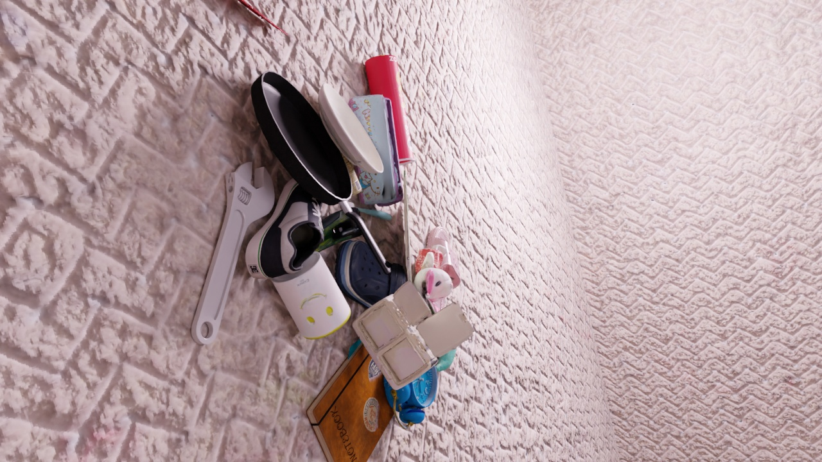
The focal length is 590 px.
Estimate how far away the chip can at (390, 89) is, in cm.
122.5
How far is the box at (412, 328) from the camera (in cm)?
96.6
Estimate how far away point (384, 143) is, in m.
1.109
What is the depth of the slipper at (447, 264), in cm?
134.7
